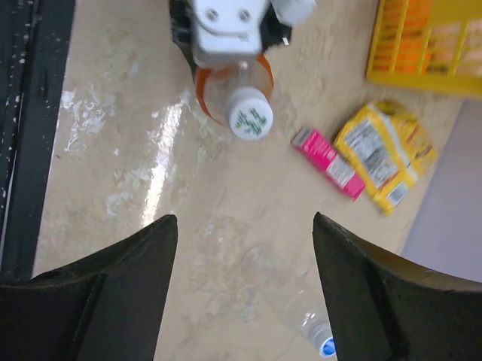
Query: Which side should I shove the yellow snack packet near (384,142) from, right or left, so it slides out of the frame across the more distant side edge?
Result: right
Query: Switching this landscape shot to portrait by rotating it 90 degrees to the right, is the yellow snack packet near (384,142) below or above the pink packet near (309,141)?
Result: below
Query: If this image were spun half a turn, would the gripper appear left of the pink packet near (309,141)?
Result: no
